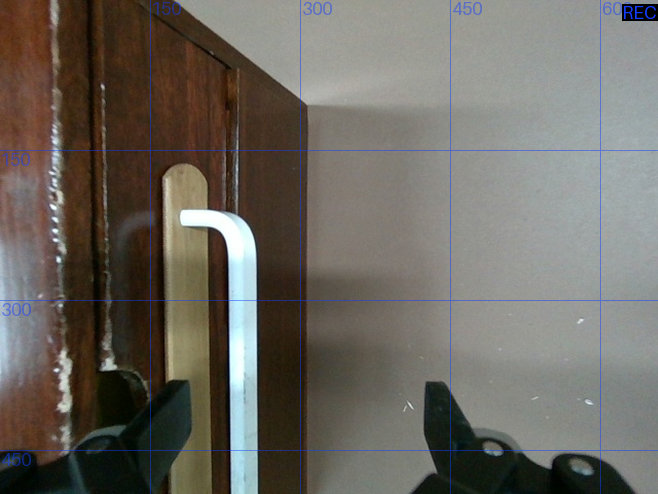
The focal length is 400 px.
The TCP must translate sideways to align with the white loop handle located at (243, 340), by three centimetres to the left.
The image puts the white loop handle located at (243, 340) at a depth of seventeen centimetres.
